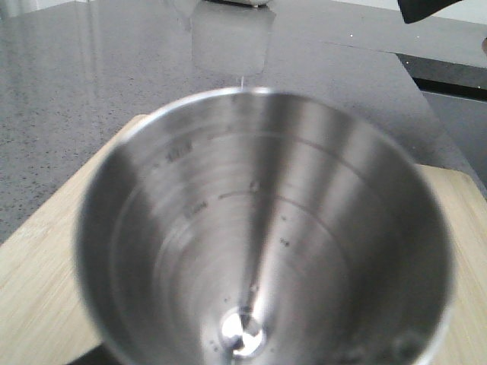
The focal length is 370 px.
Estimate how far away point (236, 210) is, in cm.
10.8
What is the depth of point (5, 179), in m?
0.253
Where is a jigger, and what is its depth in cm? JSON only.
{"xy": [259, 242], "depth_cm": 11.4}
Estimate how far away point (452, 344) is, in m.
0.167
